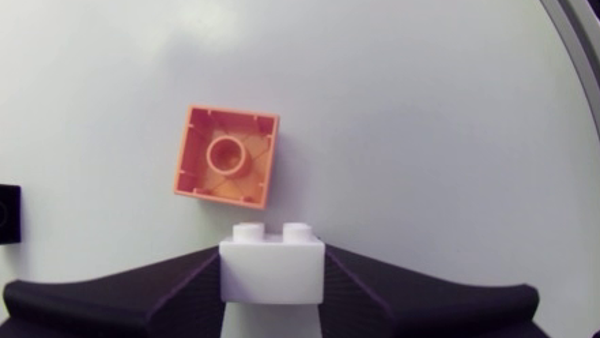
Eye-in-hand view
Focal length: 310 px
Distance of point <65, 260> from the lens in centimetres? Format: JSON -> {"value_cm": 11.2}
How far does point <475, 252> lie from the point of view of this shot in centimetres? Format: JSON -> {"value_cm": 12.3}
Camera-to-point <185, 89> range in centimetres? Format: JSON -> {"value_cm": 12.4}
